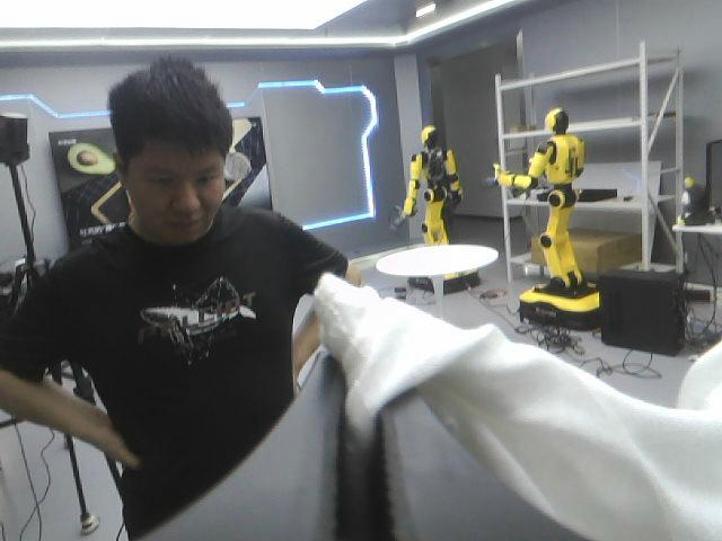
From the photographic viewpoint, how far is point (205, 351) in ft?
2.763

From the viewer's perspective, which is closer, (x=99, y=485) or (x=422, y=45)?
(x=99, y=485)

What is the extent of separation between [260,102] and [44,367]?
404.0 centimetres

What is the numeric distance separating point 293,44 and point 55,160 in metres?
2.017

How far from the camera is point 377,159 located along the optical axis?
195.72 inches

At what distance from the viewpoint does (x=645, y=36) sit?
3.565 m

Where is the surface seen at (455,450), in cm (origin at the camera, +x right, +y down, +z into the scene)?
(1.4, 2.9, 7.9)

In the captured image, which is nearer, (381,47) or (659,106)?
(659,106)

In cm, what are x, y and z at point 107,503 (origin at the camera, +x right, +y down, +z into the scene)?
(-112.2, 117.9, 254.3)

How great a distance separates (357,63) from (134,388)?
4.407m

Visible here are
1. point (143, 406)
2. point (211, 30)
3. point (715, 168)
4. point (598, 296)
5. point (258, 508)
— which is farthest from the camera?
point (211, 30)

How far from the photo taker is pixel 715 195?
2.576 m

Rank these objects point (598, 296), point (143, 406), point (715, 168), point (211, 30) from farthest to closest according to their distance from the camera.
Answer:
point (211, 30)
point (598, 296)
point (715, 168)
point (143, 406)

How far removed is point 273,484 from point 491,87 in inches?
188.63

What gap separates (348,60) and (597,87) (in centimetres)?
204.1

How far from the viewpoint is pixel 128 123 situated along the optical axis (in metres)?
0.676

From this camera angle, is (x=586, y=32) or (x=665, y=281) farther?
(x=586, y=32)

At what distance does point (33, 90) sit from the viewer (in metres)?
3.987

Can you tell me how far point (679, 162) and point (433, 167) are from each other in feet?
4.996

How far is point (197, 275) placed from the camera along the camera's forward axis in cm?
83.7

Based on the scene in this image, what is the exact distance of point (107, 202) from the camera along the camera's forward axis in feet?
13.823

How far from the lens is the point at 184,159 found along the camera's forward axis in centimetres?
69.6

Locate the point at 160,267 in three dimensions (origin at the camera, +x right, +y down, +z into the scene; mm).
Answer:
(-286, 37, 818)
